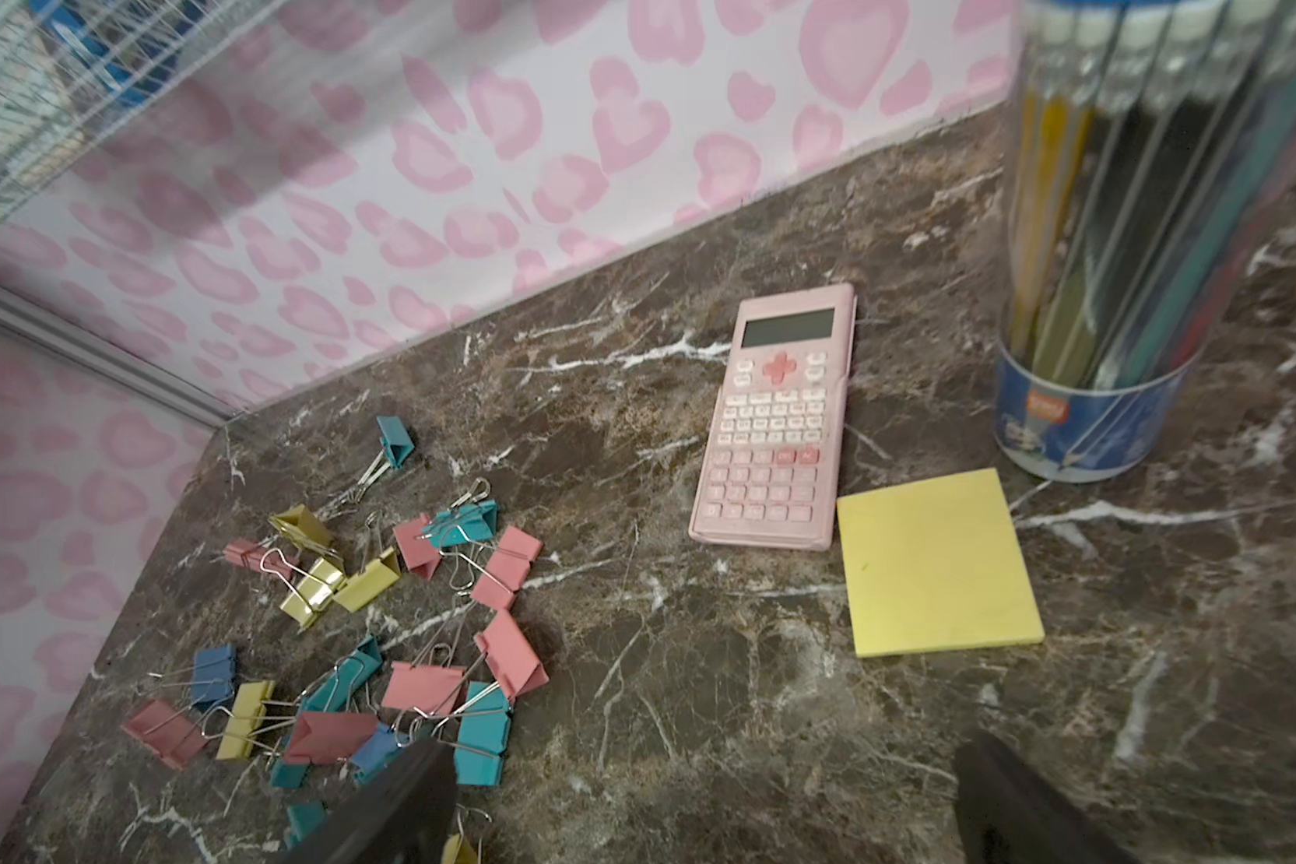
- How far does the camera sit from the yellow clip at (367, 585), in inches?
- 16.4 in
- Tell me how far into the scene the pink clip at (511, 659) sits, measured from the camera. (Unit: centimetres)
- 31.4 cm
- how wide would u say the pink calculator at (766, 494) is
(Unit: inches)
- 3.1 in
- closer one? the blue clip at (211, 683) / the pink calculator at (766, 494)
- The pink calculator
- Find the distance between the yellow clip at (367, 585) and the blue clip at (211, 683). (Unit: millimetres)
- 173 mm
